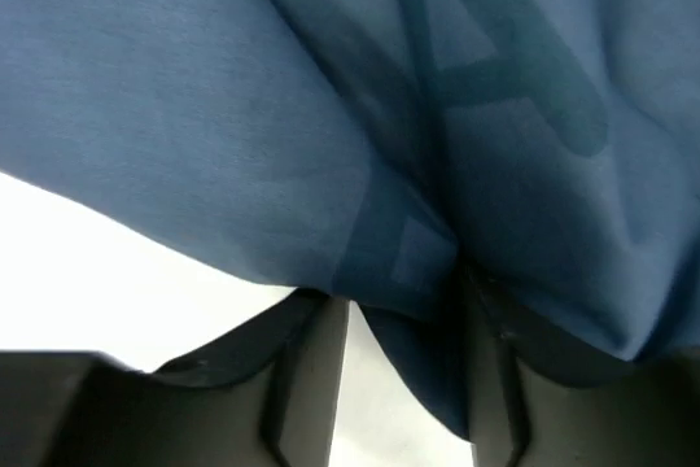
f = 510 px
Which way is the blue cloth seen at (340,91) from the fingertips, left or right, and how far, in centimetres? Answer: 1.4 to the left
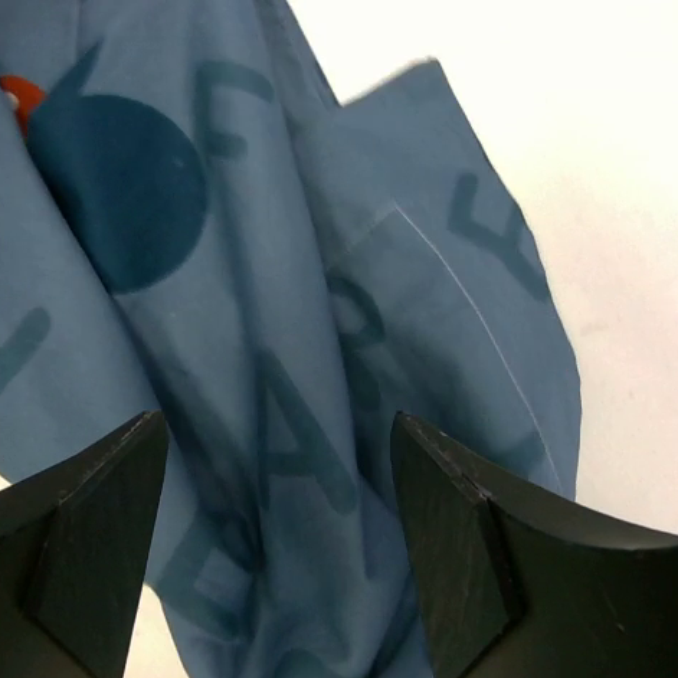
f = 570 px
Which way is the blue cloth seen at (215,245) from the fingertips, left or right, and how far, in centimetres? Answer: 2.5 to the left
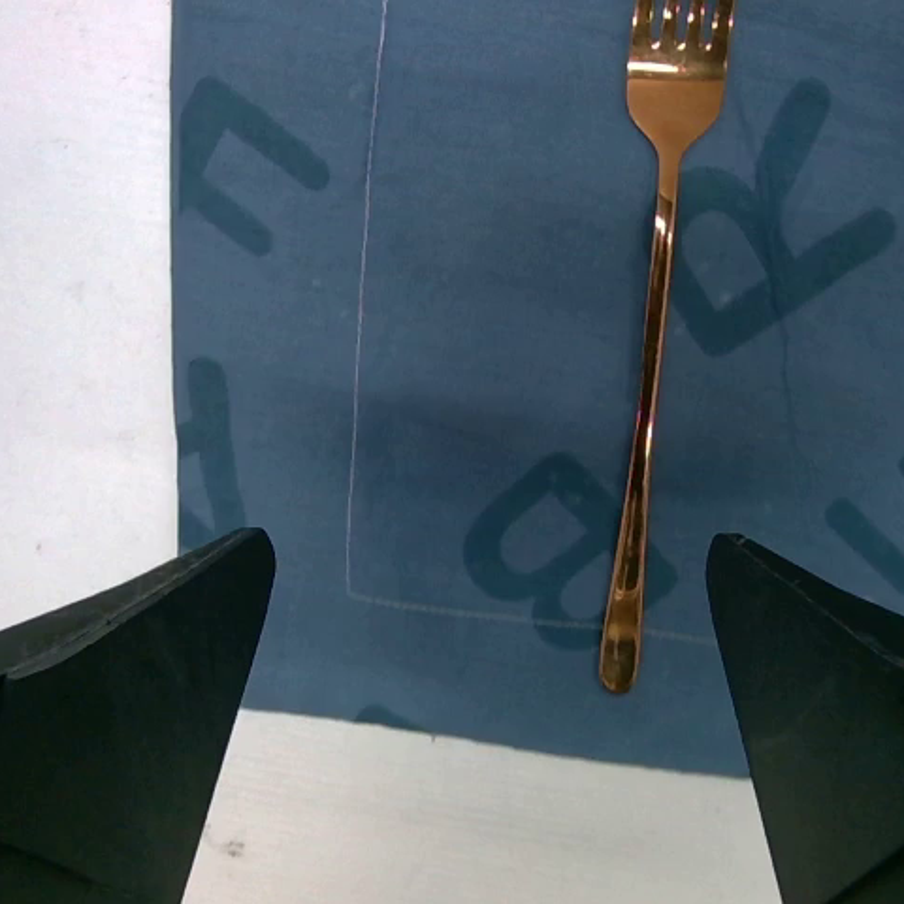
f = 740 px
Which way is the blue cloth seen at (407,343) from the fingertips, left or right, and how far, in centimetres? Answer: 2.4 to the left
